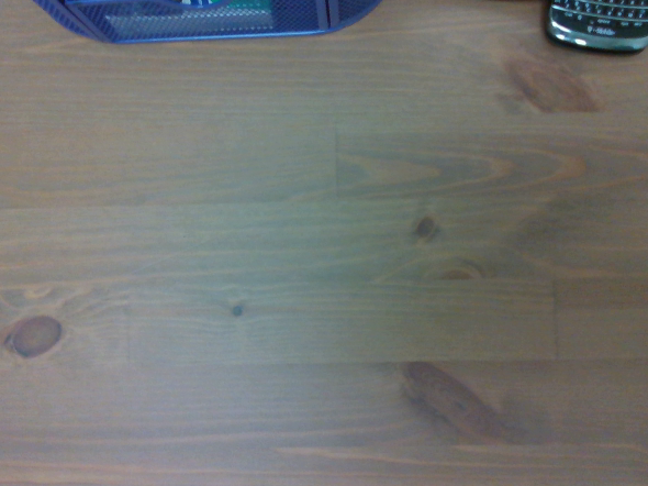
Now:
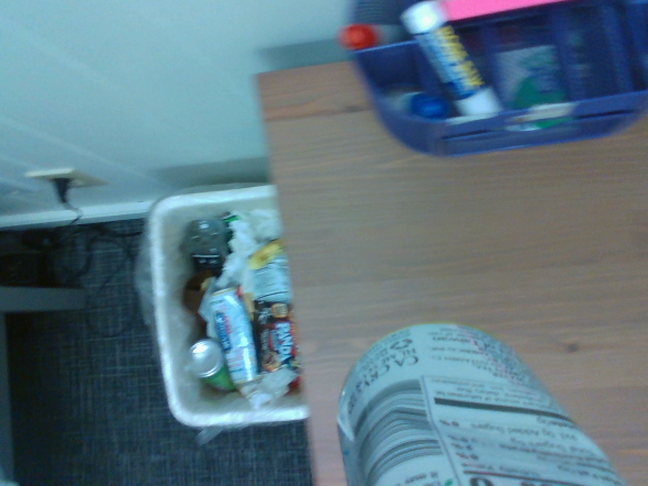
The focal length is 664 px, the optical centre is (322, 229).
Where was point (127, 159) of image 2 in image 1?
out of view
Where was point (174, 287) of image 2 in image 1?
out of view
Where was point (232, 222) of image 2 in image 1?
hidden
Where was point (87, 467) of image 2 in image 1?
out of view
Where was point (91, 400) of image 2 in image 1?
out of view
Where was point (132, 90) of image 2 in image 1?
out of view
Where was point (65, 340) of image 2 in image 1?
out of view
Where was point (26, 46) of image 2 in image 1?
out of view
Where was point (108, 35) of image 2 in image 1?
out of view
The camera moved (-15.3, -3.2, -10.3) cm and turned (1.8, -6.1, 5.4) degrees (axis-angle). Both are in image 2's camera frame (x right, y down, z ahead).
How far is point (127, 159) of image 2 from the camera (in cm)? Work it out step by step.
In image 1: out of view, so can't triangulate
Depth by eye ≈ 105.2 cm
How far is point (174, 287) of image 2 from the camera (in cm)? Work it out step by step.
In image 1: out of view, so can't triangulate
Depth by eye ≈ 107.3 cm
